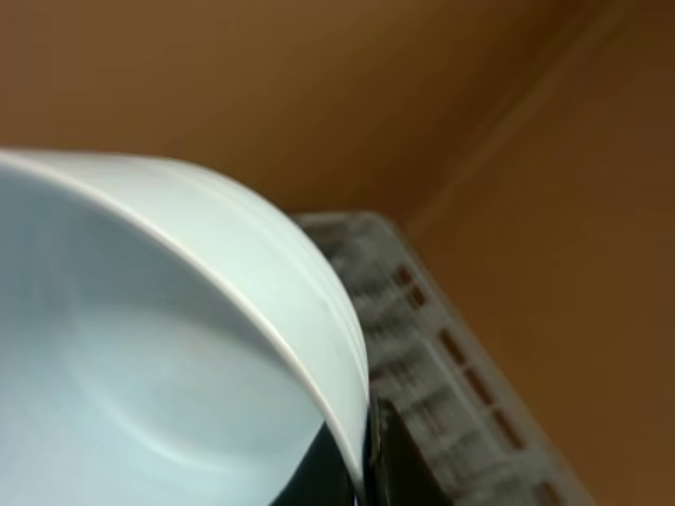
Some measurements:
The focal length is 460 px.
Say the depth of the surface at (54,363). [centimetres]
13.1cm

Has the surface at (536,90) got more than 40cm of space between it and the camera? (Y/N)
Y

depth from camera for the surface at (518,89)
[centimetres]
58.2cm

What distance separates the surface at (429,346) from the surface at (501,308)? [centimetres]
16.2cm

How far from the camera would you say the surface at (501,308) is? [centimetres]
63.1cm

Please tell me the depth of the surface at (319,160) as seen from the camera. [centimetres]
53.6cm

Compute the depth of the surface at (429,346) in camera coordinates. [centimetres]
53.0cm

